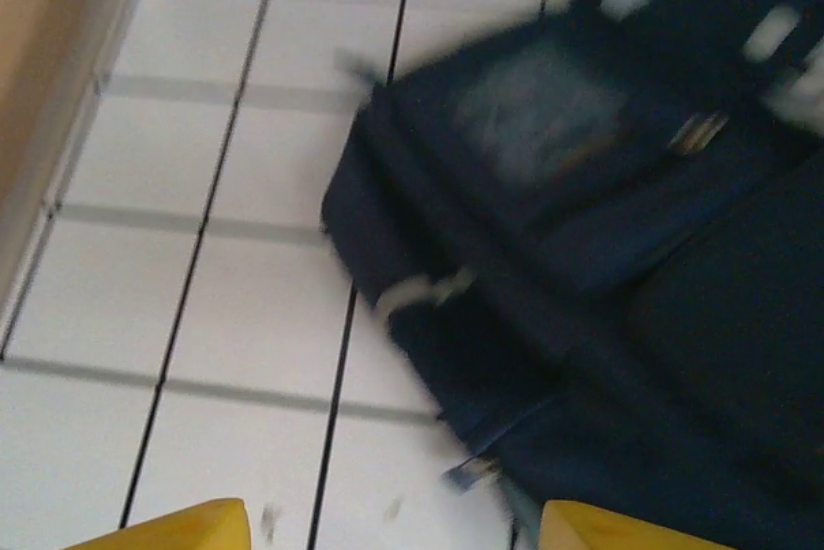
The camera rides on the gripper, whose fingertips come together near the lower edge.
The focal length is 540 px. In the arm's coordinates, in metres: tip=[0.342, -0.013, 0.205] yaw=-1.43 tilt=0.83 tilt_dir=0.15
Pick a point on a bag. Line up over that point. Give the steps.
Bag: at (606, 287)
Where the gripper would land: (391, 536)
Gap right in the picture ≈ 0.092 m
Gap up in the picture ≈ 0.100 m
Picture right, in the arm's axes = (cos(yaw), sin(yaw)) = (cos(-1.43), sin(-1.43)) = (0.140, -0.990)
Picture up, in the arm's axes = (-sin(yaw), cos(yaw)) = (0.990, 0.140)
Move = gap right × picture right + gap up × picture up = 0.092 × (0.140, -0.990) + 0.100 × (0.990, 0.140) = (0.112, -0.077) m
Target = tip + move = (0.342, -0.013) + (0.112, -0.077) = (0.454, -0.090) m
Length of the move = √(0.112² + (-0.077)²) = 0.136 m
Lined up already (within 0.02 m)? 0.136 ≥ 0.02, so no
